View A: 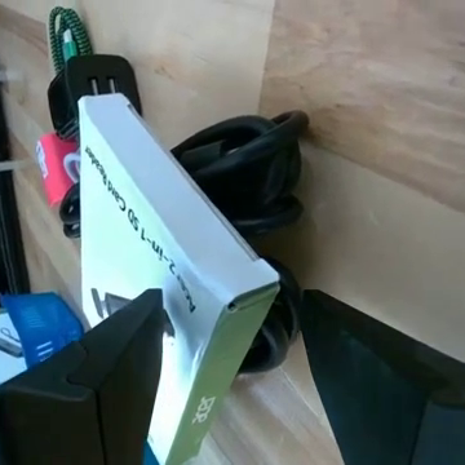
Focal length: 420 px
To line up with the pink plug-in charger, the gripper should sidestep left.
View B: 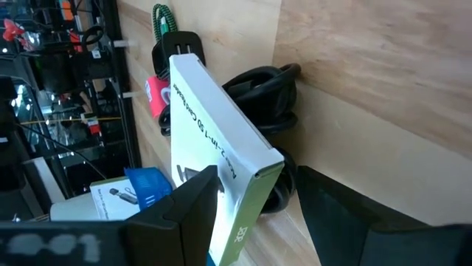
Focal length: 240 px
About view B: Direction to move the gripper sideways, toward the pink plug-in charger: left.
